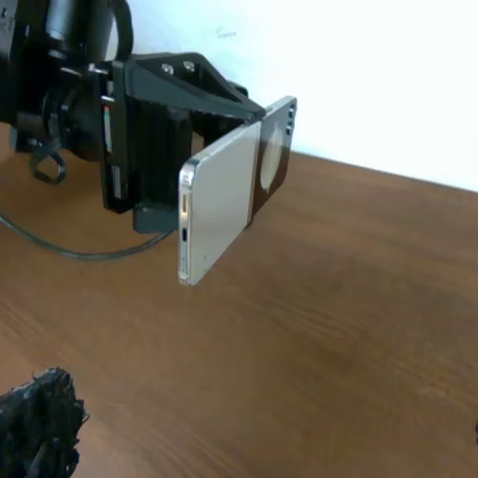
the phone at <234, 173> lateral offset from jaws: Left 3.0 centimeters
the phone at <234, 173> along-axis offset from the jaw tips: 16.6 centimeters
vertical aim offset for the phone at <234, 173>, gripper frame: Up 0.3 centimeters
